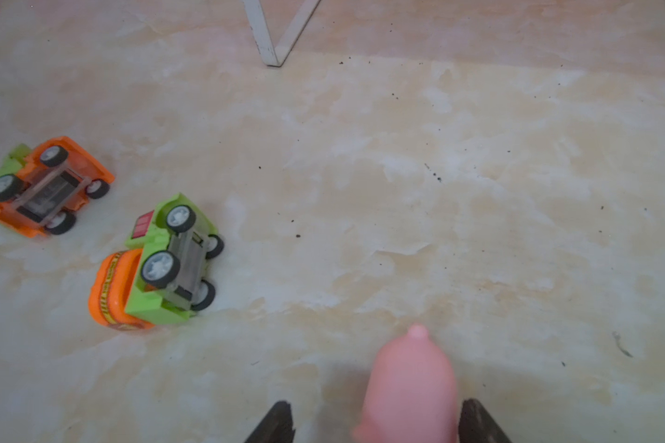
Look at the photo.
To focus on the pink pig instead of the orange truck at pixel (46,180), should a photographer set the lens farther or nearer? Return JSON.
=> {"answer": "nearer"}
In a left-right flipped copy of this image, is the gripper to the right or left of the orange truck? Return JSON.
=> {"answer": "left"}
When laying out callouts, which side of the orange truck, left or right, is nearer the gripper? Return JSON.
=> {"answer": "right"}
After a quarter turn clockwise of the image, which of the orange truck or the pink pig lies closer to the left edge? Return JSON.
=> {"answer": "the pink pig"}
